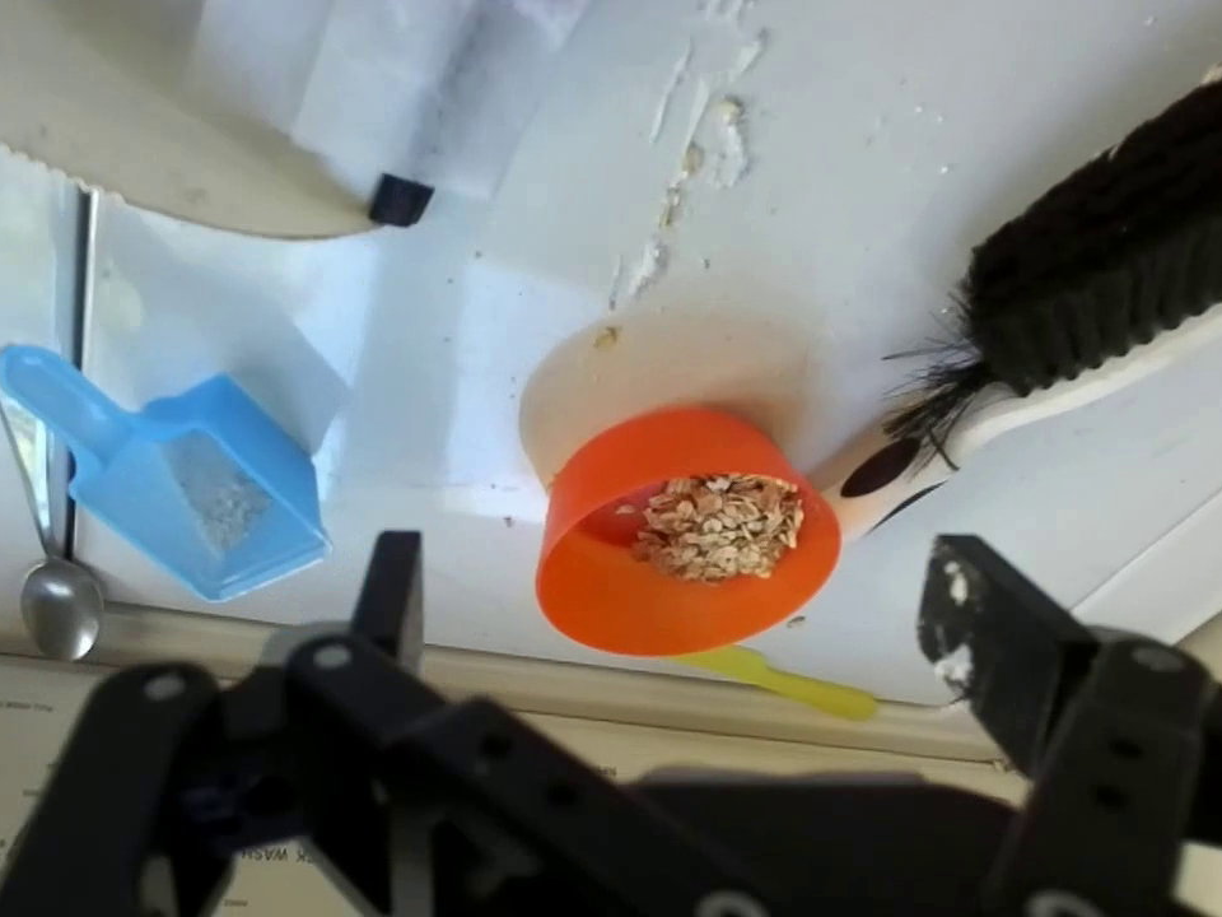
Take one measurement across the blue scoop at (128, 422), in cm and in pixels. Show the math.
True span ≈ 12.2 cm
Endpoints: (28, 347), (314, 562)
Span in pixels = √((314 - 28)² + (562 - 347)²) = 358 px
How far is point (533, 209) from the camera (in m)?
0.306
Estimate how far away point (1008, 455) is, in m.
0.410
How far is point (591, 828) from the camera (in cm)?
7.9
